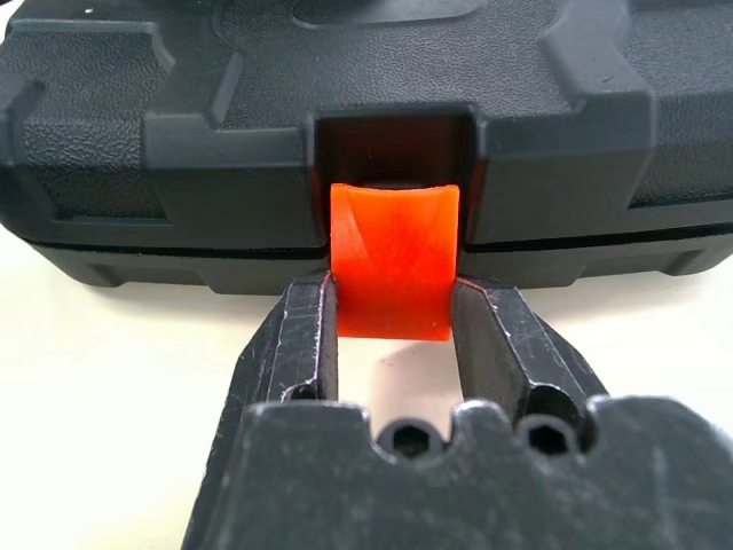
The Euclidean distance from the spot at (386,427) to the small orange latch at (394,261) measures 5 centimeters.
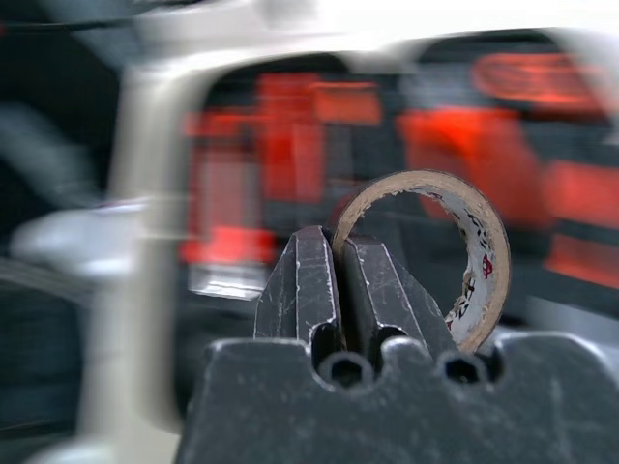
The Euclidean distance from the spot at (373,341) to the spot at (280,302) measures 2 centimeters.
